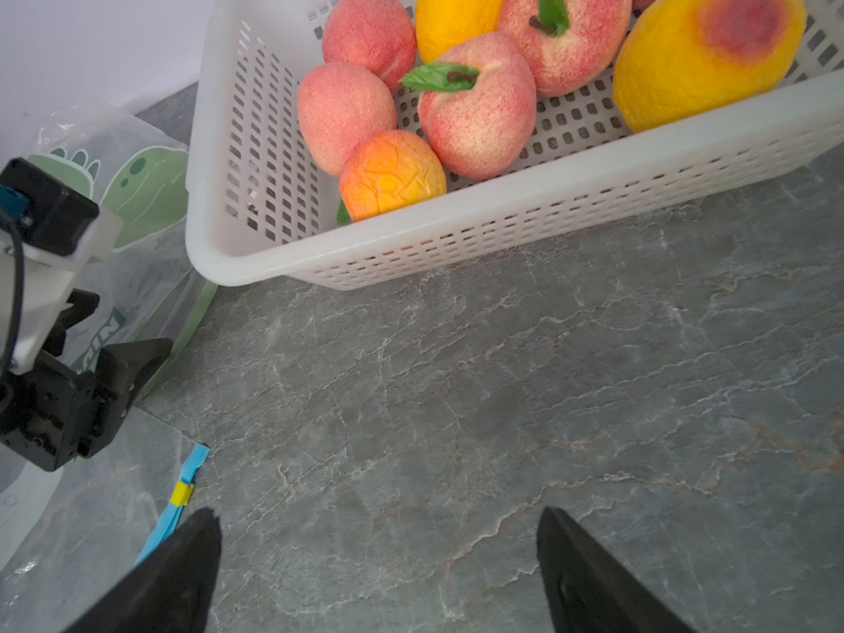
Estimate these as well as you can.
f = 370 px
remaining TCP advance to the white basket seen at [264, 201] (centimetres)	18.0
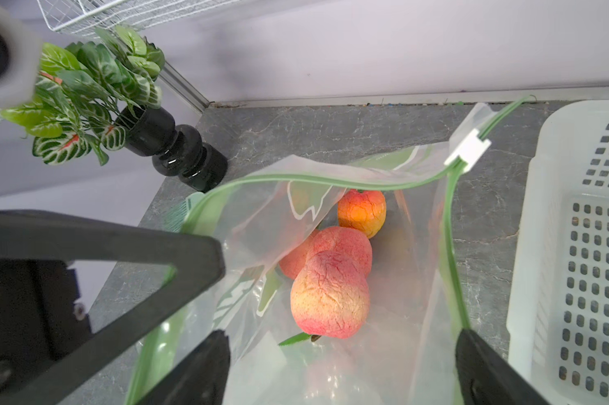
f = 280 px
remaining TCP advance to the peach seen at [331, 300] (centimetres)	11.1
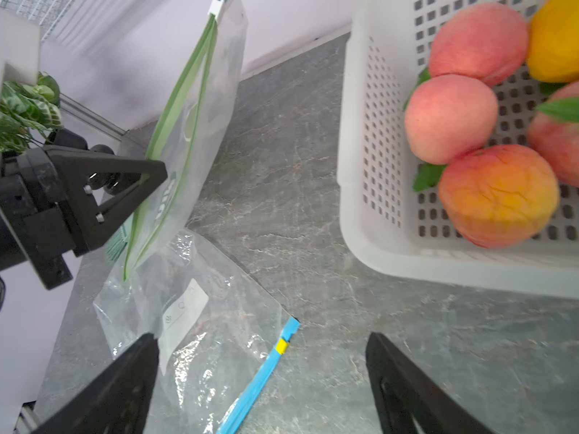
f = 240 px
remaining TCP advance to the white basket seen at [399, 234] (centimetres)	13.7
